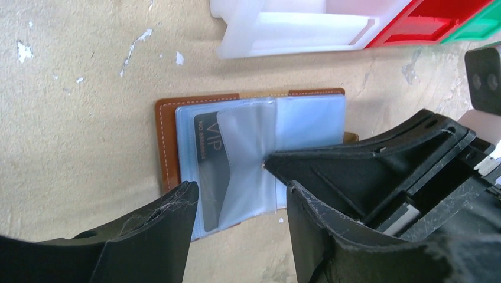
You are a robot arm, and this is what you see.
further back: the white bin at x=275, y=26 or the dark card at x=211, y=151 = dark card
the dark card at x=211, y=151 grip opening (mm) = 22
